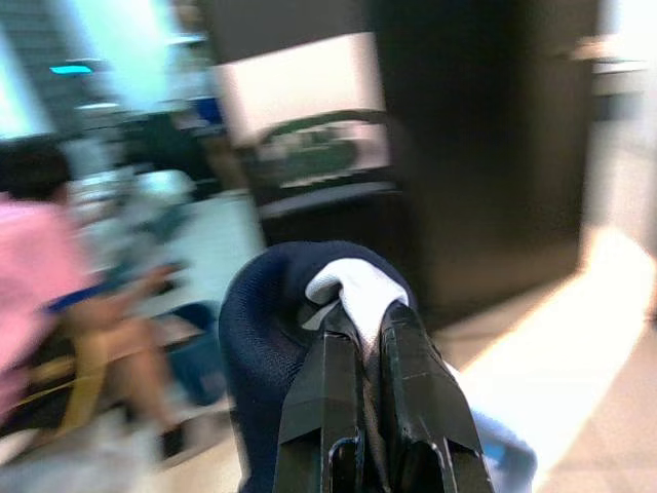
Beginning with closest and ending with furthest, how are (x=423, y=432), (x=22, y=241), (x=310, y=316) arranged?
(x=423, y=432), (x=310, y=316), (x=22, y=241)

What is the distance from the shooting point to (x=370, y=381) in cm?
7.7

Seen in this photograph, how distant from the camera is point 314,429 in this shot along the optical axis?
0.200ft

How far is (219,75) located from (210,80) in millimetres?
28

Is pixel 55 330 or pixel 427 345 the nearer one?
pixel 427 345

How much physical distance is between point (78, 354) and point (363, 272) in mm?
1053

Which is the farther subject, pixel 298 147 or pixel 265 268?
pixel 298 147

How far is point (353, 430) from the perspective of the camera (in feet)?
0.202

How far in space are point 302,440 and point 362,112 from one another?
3.145 feet

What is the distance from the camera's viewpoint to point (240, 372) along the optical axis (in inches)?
3.85

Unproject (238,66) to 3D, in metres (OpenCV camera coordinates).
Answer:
(-0.195, -0.394, 0.897)

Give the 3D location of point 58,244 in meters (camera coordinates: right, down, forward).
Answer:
(-0.607, -0.004, 0.925)

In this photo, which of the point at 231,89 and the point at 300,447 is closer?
the point at 300,447

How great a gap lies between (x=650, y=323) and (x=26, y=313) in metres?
1.647

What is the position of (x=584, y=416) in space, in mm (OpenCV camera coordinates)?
(635, 419, 1006)

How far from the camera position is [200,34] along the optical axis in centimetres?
86.5

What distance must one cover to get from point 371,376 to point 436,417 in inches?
0.71

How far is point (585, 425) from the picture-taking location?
0.986 m

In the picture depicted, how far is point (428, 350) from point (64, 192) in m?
1.193

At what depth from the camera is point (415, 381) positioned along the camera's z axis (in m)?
0.067

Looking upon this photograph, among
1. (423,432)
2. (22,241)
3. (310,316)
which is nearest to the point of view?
(423,432)

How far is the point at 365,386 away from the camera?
0.074 metres

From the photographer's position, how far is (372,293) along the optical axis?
0.091 meters
